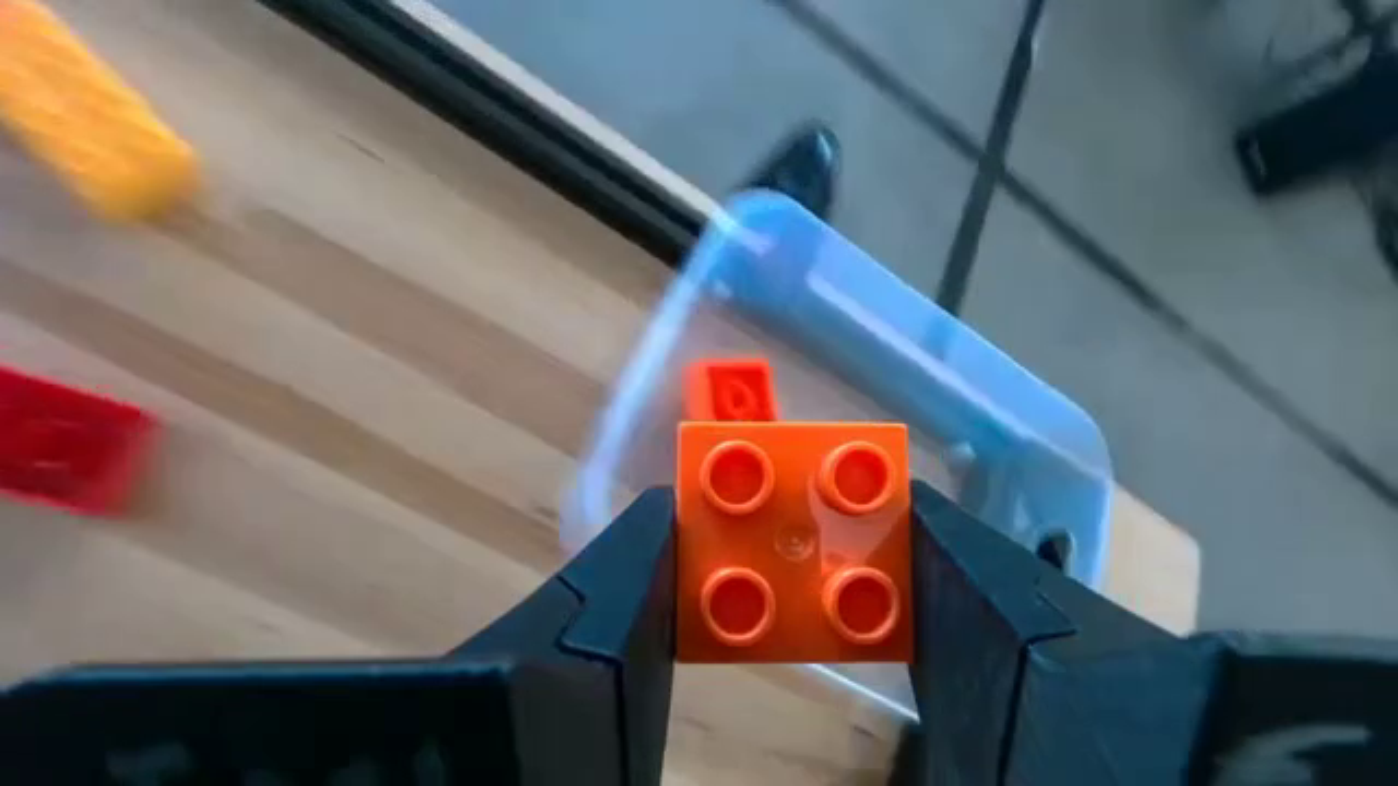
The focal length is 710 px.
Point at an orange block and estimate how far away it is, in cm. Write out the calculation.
Pixel: (794, 538)
Opposite edges: (795, 422), (795, 660)
Size in the image = 660 - 422 = 238 px
Physical size ≈ 3.0 cm
Distance from the camera = focal length * physical size / size in the image = 710 * 3.0 / 238 = 8.9 cm
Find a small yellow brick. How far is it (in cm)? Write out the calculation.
Pixel: (79, 118)
Opposite edges: (39, 156), (116, 75)
Size in the image = sqrt((116 - 39)^2 + (156 - 75)^2) = 112 px
Physical size ≈ 3.3 cm
Distance from the camera = focal length * physical size / size in the image = 710 * 3.3 / 112 = 20.9 cm
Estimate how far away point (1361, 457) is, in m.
2.221
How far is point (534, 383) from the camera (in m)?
0.279
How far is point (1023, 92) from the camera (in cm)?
190.4
